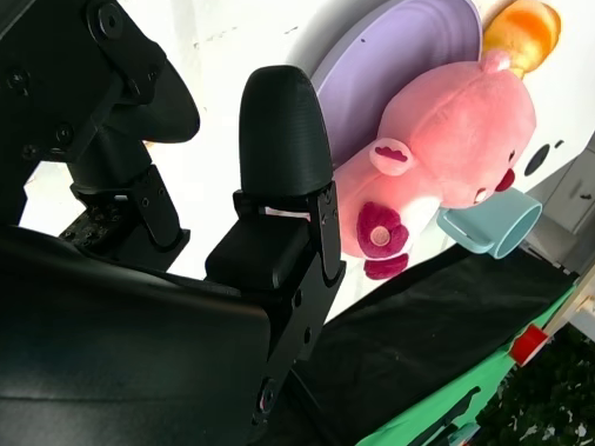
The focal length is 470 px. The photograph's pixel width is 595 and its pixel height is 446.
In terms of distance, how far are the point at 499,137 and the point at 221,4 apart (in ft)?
0.671

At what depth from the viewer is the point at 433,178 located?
32.3 cm

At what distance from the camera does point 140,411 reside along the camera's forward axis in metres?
0.066

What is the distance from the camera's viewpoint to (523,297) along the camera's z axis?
3.564ft

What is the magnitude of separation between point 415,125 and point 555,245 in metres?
2.115

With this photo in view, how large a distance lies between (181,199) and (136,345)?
0.230m

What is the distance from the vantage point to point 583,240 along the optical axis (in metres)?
2.036

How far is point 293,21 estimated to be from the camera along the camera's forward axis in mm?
262

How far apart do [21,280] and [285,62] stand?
24.6 centimetres

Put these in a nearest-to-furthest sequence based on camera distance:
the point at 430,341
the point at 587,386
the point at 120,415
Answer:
the point at 120,415 → the point at 430,341 → the point at 587,386

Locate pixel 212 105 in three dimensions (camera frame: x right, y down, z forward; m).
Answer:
(-0.049, -0.067, 0.260)

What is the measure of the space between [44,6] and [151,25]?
154 millimetres

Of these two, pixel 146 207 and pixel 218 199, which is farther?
pixel 218 199

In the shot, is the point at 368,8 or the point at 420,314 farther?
the point at 420,314

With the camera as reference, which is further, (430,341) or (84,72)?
(430,341)

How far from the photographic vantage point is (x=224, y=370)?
0.081m

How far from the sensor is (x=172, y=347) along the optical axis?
0.231 ft

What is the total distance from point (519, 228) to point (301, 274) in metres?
0.483

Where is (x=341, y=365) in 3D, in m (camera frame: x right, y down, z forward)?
(0.092, 0.299, 0.990)

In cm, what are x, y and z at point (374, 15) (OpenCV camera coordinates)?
(4.6, -12.3, 27.1)

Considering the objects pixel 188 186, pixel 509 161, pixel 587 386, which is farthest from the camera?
pixel 587 386

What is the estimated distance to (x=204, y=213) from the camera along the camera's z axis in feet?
1.017

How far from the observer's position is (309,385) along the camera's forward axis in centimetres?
96.7
